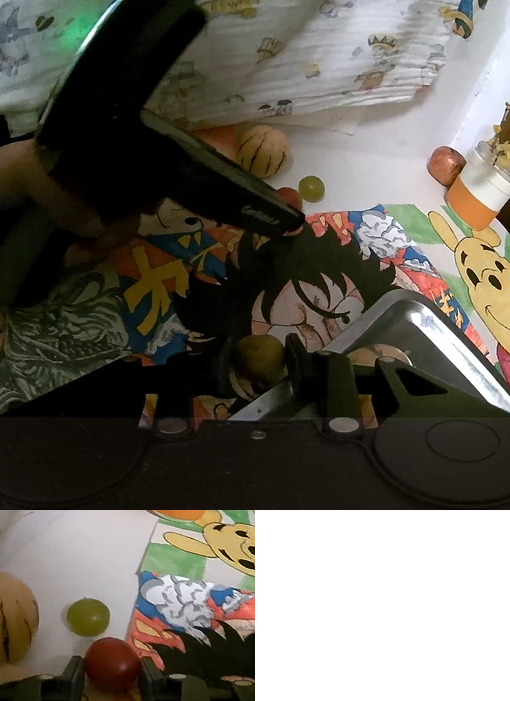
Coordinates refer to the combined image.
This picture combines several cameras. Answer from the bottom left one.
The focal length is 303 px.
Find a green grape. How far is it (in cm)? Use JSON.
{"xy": [88, 617], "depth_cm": 19.0}
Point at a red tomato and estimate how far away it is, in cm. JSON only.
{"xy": [111, 664], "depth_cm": 14.4}
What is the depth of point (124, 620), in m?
0.21
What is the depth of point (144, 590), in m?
0.25
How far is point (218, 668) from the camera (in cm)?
18.8
